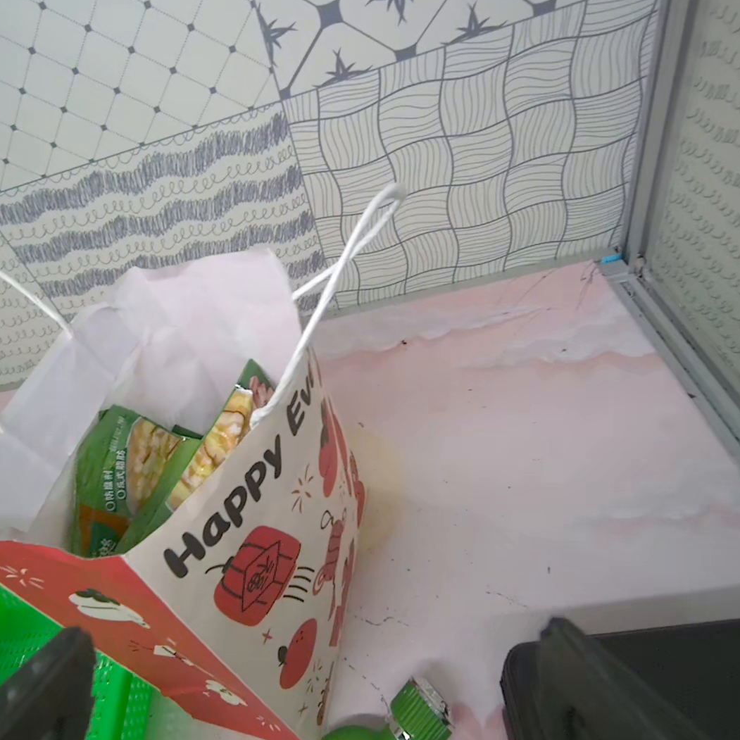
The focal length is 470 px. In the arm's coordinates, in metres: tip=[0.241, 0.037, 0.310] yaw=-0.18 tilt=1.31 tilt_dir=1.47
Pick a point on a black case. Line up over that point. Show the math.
Black case: pixel (736, 665)
Spot straight below the gripper: below the image
Offset right in the image ≈ 0.177 m
Offset up in the image ≈ 0.059 m
Image right, in the arm's axes = (cos(yaw), sin(yaw)) = (cos(-0.18), sin(-0.18)) = (0.984, -0.179)
Image up, in the arm's axes = (-sin(yaw), cos(yaw)) = (0.179, 0.984)
Move = offset right * image right + offset up * image up = 0.177 * (0.984, -0.179) + 0.059 * (0.179, 0.984) = (0.185, 0.026) m
Goal = tip + move = (0.241, 0.037) + (0.185, 0.026) = (0.426, 0.063) m
Distance to move = sqrt(0.185^2 + 0.026^2) = 0.187 m
Lined up before the move (within 0.02 m)? 0.187 >= 0.02, so no
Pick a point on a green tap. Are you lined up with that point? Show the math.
Green tap: pixel (387, 739)
Spot straight below the gripper: below the image
Offset right in the image ≈ -0.022 m
Offset up in the image ≈ 0.045 m
Image right, in the arm's axes = (cos(yaw), sin(yaw)) = (cos(-0.18), sin(-0.18)) = (0.984, -0.179)
Image up, in the arm's axes = (-sin(yaw), cos(yaw)) = (0.179, 0.984)
Move = offset right * image right + offset up * image up = -0.022 * (0.984, -0.179) + 0.045 * (0.179, 0.984) = (-0.014, 0.048) m
Goal = tip + move = (0.241, 0.037) + (-0.014, 0.048) = (0.227, 0.085) m
Distance to move = sqrt((-0.014)^2 + 0.048^2) = 0.050 m
Lined up (within 0.02 m)? 0.050 >= 0.02, so no
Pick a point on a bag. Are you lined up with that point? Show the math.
Bag: pixel (246, 521)
Spot straight below the gripper: below the image
Offset right in the image ≈ -0.058 m
Offset up in the image ≈ 0.092 m
Image right, in the arm's axes = (cos(yaw), sin(yaw)) = (cos(-0.18), sin(-0.18)) = (0.984, -0.179)
Image up, in the arm's axes = (-sin(yaw), cos(yaw)) = (0.179, 0.984)
Move = offset right * image right + offset up * image up = -0.058 * (0.984, -0.179) + 0.092 * (0.179, 0.984) = (-0.041, 0.101) m
Goal = tip + move = (0.241, 0.037) + (-0.041, 0.101) = (0.200, 0.138) m
Distance to move = sqrt((-0.041)^2 + 0.101^2) = 0.109 m
Lined up (within 0.02 m)? 0.109 >= 0.02, so no
